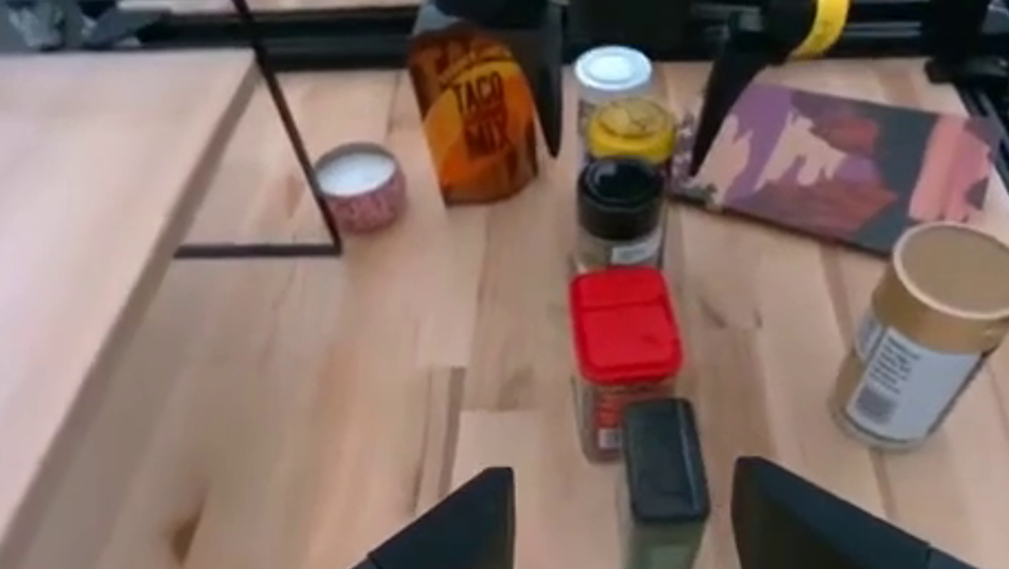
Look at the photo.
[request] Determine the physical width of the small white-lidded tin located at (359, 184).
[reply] 5.4 cm
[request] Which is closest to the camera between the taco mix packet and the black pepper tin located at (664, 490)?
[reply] the black pepper tin
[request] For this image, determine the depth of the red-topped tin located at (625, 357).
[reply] 32.3 cm
